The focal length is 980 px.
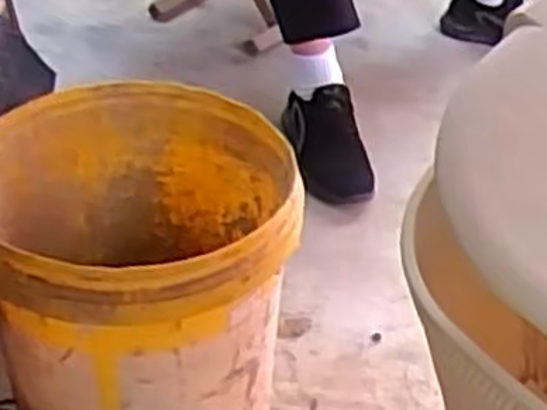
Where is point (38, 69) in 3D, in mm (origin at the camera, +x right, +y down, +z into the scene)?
(-278, -161, 1220)

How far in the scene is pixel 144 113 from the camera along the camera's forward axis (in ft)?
3.537

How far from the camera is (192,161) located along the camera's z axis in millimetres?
1093

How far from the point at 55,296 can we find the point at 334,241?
0.627 meters

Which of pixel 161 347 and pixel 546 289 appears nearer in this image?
pixel 546 289

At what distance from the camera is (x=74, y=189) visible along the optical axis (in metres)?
1.093

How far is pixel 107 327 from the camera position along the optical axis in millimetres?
846

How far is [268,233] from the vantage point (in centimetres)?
87.6

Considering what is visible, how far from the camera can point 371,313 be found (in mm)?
1294

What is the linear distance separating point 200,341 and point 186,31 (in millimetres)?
1153

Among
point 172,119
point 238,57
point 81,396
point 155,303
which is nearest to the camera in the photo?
point 155,303

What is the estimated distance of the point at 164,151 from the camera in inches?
43.28

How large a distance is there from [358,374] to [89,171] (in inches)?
16.50

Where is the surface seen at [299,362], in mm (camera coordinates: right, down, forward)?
(33, 201, 1246)

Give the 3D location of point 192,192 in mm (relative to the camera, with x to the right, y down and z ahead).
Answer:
(-90, -14, 1120)

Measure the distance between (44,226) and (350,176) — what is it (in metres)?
0.526

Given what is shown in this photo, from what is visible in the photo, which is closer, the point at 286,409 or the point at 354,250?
the point at 286,409

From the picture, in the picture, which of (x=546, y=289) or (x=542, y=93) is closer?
(x=546, y=289)

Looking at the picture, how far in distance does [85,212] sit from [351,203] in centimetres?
47.9

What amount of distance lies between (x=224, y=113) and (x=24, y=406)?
0.355 meters

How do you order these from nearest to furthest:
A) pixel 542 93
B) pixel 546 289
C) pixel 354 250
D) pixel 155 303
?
pixel 546 289 → pixel 542 93 → pixel 155 303 → pixel 354 250

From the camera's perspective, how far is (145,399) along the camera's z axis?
923mm

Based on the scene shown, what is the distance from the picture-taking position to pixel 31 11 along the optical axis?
196.2cm
